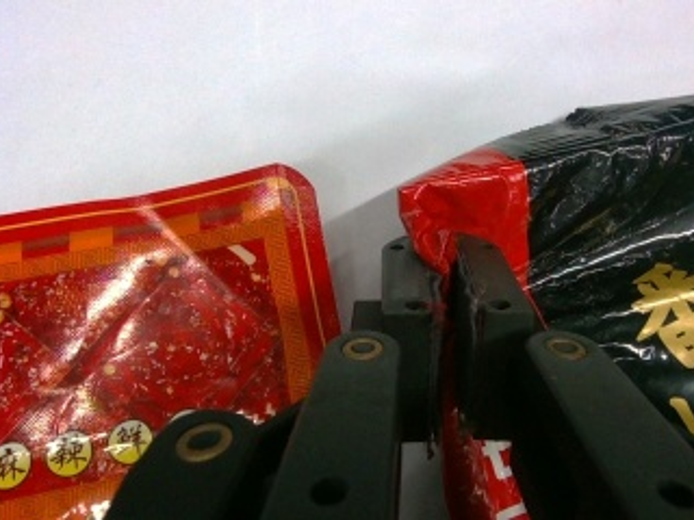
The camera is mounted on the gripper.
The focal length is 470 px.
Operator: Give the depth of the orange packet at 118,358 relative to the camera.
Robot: ~10.8 centimeters
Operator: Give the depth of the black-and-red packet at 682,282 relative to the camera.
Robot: ~8.2 centimeters
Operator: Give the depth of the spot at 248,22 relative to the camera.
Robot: ~14.7 centimeters
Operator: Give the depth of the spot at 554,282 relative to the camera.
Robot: ~8.7 centimeters
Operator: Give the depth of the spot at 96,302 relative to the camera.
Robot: ~11.2 centimeters
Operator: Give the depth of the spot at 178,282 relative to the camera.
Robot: ~11.2 centimeters
